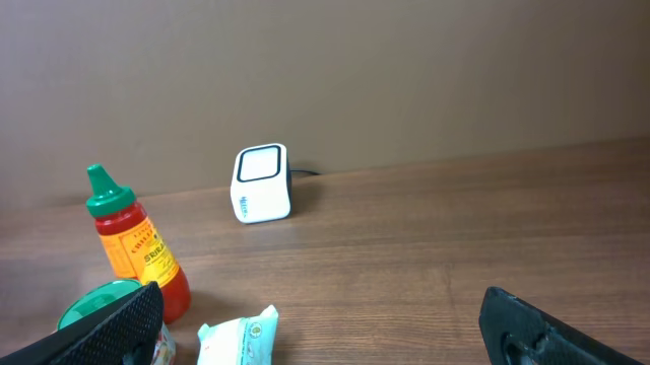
Q1. If you crop this photo a little at a time from the top edge, which of the green lid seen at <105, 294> or the green cap seen at <114, 197> gets cut off first?
A1. the green cap

Q2. If the photo were a map with north at the top, would the green cap seen at <114, 197> be north of the green lid?
A2. yes

Q3. Which word, right or left, makes 'the green lid is not to the ___ of the gripper' true from the camera's view?
A3. right

Q4. Suppose two copies of the green cap seen at <114, 197> slid sideways at the same speed in opposite directions. Which way, left or right, is the one that exits the photo first going?
A4. left

